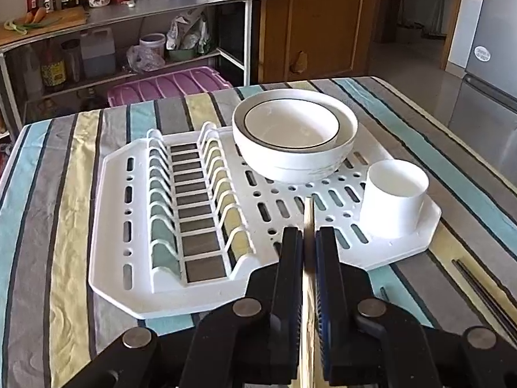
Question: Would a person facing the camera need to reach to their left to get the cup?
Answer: yes

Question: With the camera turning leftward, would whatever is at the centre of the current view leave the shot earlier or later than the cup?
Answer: later

